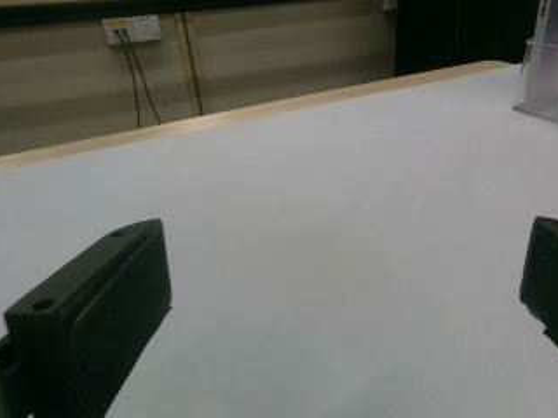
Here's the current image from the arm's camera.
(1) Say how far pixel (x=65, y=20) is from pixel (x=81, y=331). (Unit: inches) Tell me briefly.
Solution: 53.3 inches or so.
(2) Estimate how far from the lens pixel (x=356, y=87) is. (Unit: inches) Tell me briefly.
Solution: Estimated at 22.5 inches.
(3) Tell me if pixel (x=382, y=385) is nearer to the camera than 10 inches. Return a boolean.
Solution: true
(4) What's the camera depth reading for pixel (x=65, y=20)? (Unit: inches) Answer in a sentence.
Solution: It's 45.0 inches away.
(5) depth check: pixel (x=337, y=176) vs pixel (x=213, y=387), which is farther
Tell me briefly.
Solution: pixel (x=337, y=176)
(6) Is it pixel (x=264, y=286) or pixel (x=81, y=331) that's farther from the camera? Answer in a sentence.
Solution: Pixel (x=264, y=286) is deeper.
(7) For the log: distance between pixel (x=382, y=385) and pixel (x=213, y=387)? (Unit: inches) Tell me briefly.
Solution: Close to 2.9 inches.
